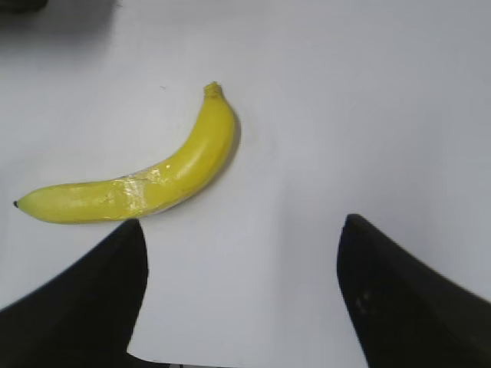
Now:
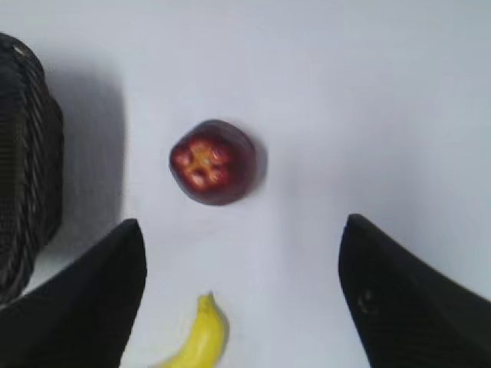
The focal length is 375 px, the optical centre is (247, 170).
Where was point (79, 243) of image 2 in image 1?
[75, 14]
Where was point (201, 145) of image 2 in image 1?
out of view
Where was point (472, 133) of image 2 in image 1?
out of view
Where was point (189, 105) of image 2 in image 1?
out of view
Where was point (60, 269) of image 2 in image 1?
[53, 44]
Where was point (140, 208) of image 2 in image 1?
out of view
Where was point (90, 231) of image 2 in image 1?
[88, 0]
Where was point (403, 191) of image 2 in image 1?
out of view
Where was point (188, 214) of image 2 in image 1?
out of view
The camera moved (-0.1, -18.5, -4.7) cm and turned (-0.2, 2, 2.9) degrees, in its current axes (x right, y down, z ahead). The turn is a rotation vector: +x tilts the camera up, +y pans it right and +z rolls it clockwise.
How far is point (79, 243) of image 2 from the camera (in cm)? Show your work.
Match in image 1: (75, 14)
Lens distortion: small
Corrected for the turn = (75, 14) rotated by (0.2, -2, -2.9) degrees = (51, 19)
Disparity in y = 19 - 243 = -224 px
Pixels from centre = 19 - 170 = -151 px
Depth = (focal length * move down - pixels from centre * move ahead) / disparity = (375 * (-18.5) - (-151) * (-4.7)) / (-224) = (-6937.5 - 709.7) / (-224) = -7647.2 / (-224) = 34.1 cm
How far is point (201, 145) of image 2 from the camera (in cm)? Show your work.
Match in image 1: out of view, so can't triangulate
Depth ~ 26.9 cm
